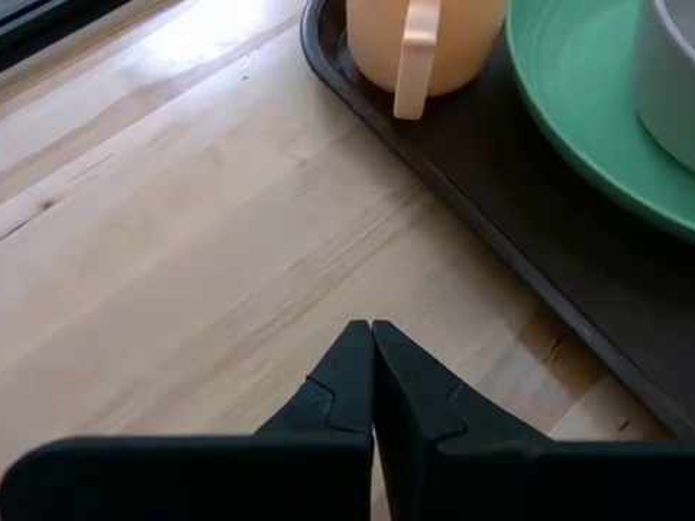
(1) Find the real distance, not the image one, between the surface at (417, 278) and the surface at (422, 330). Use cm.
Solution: 2.7
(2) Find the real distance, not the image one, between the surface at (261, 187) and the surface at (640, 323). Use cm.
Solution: 19.9
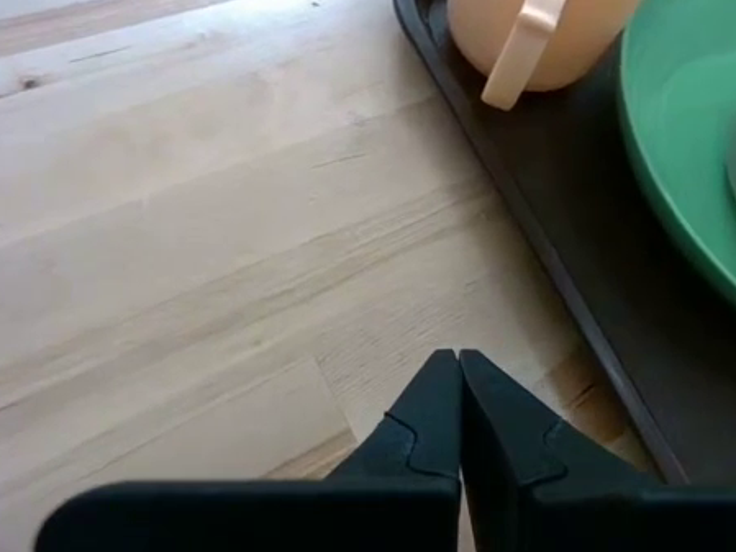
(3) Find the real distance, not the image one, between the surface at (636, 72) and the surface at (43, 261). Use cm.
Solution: 27.6
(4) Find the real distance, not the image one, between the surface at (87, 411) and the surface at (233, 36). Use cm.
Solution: 18.0
